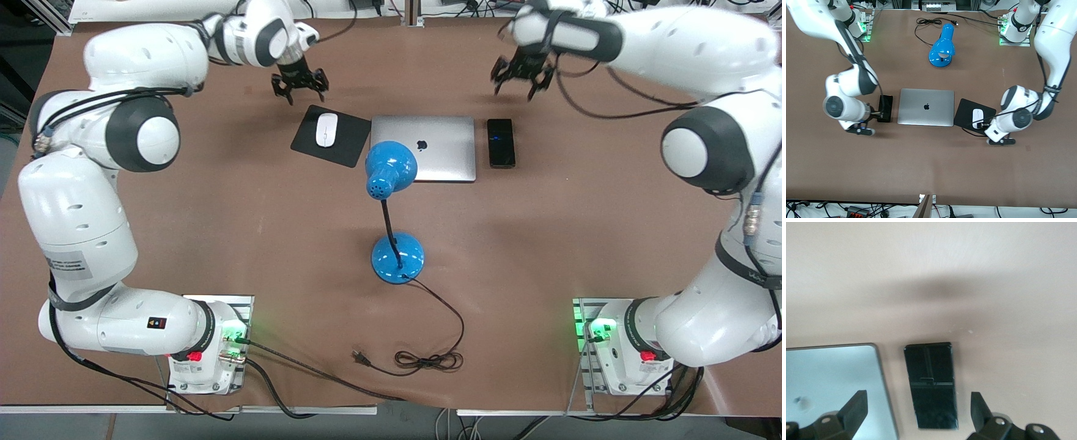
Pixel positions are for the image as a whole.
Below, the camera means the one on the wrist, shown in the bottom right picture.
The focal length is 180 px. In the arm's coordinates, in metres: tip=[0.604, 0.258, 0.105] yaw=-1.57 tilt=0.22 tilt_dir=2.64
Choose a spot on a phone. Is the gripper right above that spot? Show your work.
Phone: at (932, 383)
Where the gripper would land: (931, 351)
Gap right in the image ≈ 0.000 m
Gap up in the image ≈ -0.057 m
Image right, in the arm's axes = (cos(yaw), sin(yaw)) = (cos(-1.57), sin(-1.57)) = (0.001, -1.000)
Image up, in the arm's axes = (-sin(yaw), cos(yaw)) = (1.000, 0.001)
Move = gap right × image right + gap up × image up = 0.000 × (0.001, -1.000) + (-0.057) × (1.000, 0.001) = (-0.057, 0.000) m
Target = tip + move = (0.604, 0.258) + (-0.057, 0.000) = (0.547, 0.258) m
Distance to move = √((-0.057)² + 0.000²) = 0.057 m
Lined up (within 0.02 m)? 0.057 ≥ 0.02, so no
